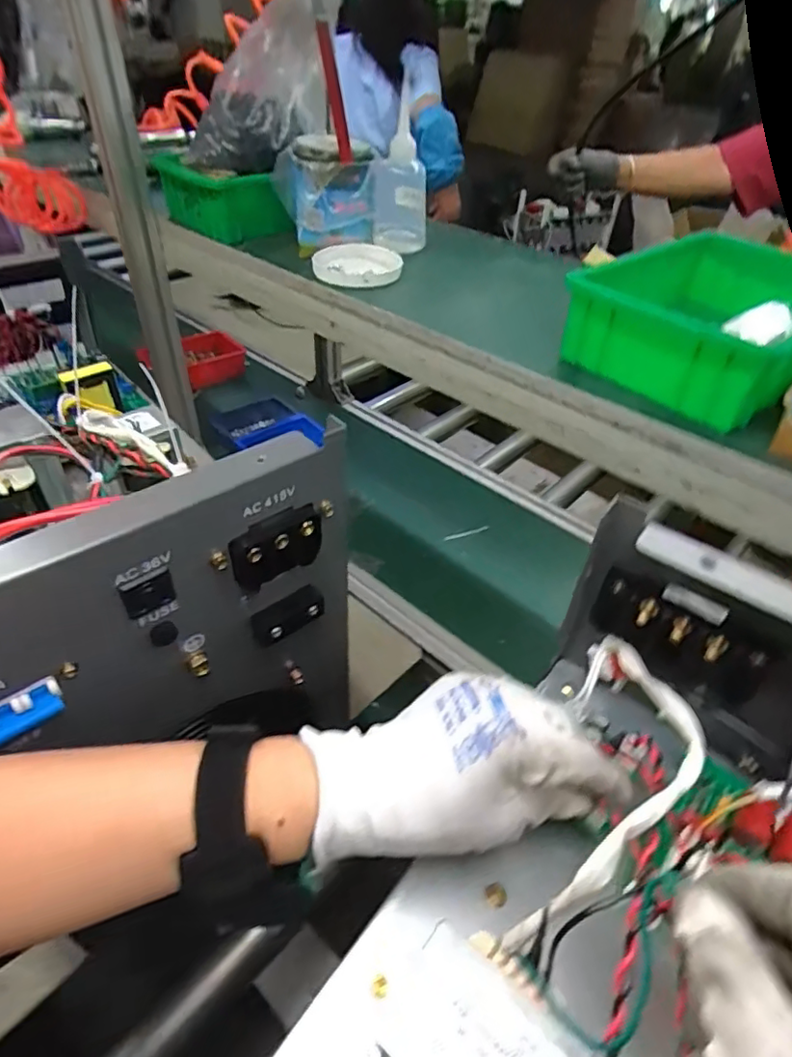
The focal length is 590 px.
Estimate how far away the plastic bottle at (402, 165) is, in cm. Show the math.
Edge pixels: (404, 76), (403, 254)
Physical size ≈ 20.4 cm
Size in pixels = √((404 − 403)² + (254 − 76)²) = 178 px
Distance = focal length × physical size ÷ size in pixels = 590 × 20.4 ÷ 178 = 67.6 cm
